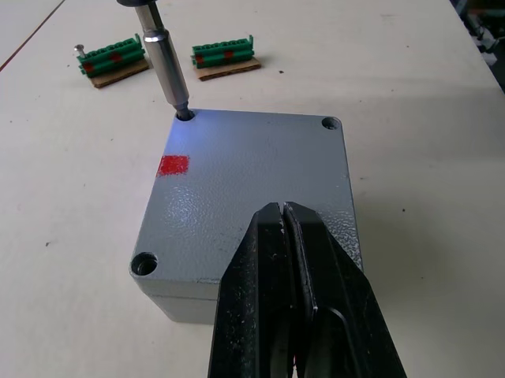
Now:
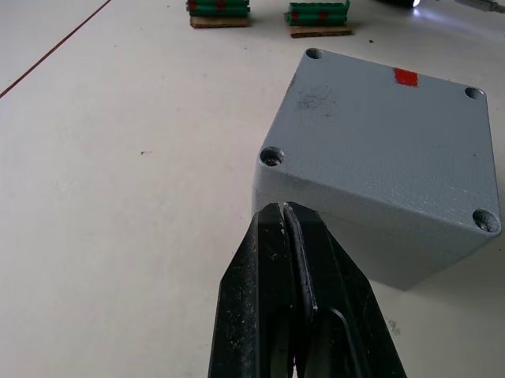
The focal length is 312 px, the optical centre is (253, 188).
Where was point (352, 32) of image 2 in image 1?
[261, 65]
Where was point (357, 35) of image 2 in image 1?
[267, 68]
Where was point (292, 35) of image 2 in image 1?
[200, 79]
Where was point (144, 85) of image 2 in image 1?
[44, 161]
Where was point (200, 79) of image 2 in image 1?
[106, 144]
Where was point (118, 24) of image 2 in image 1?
[13, 93]
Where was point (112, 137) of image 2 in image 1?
[9, 230]
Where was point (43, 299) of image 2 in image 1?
out of view
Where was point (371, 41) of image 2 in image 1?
[281, 71]
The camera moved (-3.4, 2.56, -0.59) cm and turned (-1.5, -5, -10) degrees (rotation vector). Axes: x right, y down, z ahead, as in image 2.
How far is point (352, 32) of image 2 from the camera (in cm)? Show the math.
Same point in image 1: (261, 65)
Lens distortion: small
With the camera's turn undone = (261, 65) rotated by (1.5, 5, 10) degrees = (311, 60)
Parallax in x = 311 - 352 = -41 px
Pixels from centre = 311 - 253 = 58 px
Depth = (focal length * move right - pixels from centre * move ahead) / parallax = (312 * (-3.4) - 58 * (-0.59)) / (-41) = (-1060.8 - (-34.22)) / (-41) = -1026.58 / (-41) = 25.0 cm
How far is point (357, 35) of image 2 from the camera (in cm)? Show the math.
Same point in image 1: (267, 68)
Lens distortion: small
With the camera's turn undone = (267, 68) rotated by (1.5, 5, 10) degrees = (316, 64)
Parallax in x = 316 - 357 = -41 px
Pixels from centre = 316 - 253 = 63 px
Depth = (focal length * move right - pixels from centre * move ahead) / parallax = (312 * (-3.4) - 63 * (-0.59)) / (-41) = (-1060.8 - (-37.17)) / (-41) = -1023.63 / (-41) = 25.0 cm
